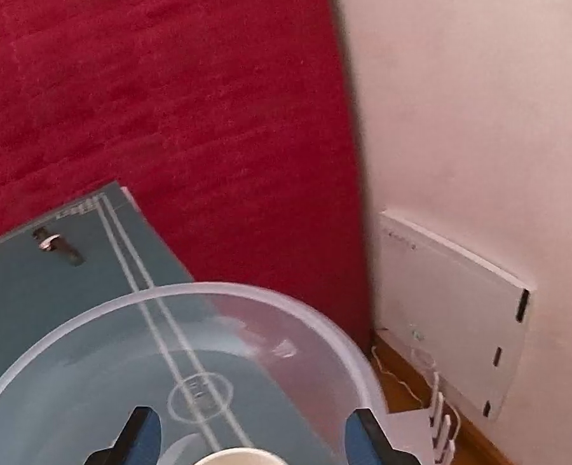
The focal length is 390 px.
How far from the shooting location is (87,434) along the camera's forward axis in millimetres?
181

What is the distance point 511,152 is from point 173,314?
0.544 m

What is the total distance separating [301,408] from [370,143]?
2.426 ft

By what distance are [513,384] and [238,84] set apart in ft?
2.502

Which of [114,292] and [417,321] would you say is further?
[417,321]

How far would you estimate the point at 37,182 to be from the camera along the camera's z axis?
563 millimetres

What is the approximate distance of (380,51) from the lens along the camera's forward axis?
706mm

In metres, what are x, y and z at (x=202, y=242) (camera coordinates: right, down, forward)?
(-0.159, 0.016, 0.740)

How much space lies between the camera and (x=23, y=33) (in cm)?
47.8

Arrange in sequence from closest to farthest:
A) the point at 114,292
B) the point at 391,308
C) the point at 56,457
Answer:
the point at 56,457 < the point at 114,292 < the point at 391,308

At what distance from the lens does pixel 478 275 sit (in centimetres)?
65.3

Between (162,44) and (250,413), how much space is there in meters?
0.620

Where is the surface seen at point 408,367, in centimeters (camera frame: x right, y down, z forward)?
(32.6, 33.9, 94.8)

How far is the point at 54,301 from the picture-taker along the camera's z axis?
32.2 cm

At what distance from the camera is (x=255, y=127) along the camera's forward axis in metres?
0.729

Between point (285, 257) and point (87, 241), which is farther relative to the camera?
point (285, 257)

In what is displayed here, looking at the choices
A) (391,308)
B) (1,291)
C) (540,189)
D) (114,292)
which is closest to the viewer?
(114,292)

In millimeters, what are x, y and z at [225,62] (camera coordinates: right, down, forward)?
(-101, -313, 663)

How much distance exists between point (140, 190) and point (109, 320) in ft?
1.521

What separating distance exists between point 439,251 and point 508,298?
6.90 inches

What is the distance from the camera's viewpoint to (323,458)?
0.522 ft

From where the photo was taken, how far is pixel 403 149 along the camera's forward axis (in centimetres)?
75.8

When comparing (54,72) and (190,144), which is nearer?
(54,72)
